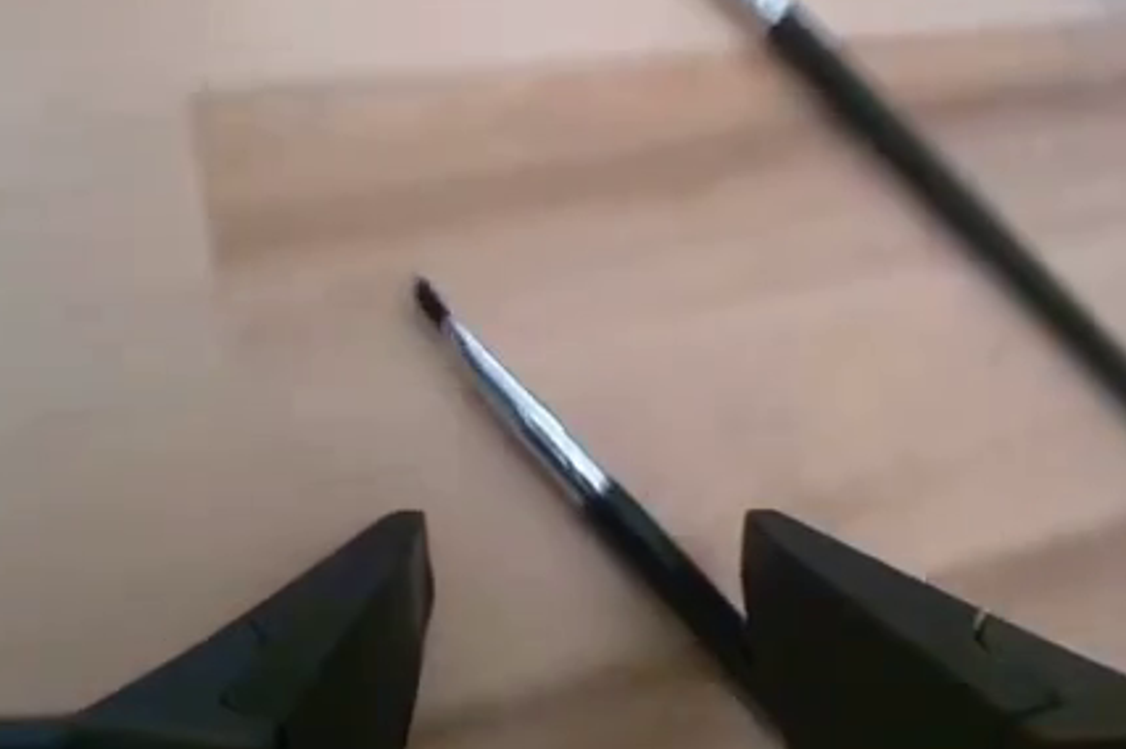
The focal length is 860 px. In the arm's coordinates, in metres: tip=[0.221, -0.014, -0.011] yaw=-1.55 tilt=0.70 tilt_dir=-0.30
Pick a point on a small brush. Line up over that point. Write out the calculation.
Small brush: pixel (568, 462)
Where the gripper would land: (569, 563)
Error right in the picture ≈ 0.000 m
Error up in the picture ≈ 0.013 m
Picture right, in the arm's axes = (cos(yaw), sin(yaw)) = (cos(-1.55), sin(-1.55)) = (0.021, -1.000)
Picture up, in the arm's axes = (-sin(yaw), cos(yaw)) = (1.000, 0.021)
Move = error right · picture right + error up · picture up = 0.000 · (0.021, -1.000) + 0.013 · (1.000, 0.021) = (0.013, 0.000) m
Target = tip + move = (0.221, -0.014) + (0.013, 0.000) = (0.234, -0.014) m
Distance to move = √(0.013² + 0.000²) = 0.013 m
Already lined up (within 0.02 m)? 0.013 < 0.02, so yes
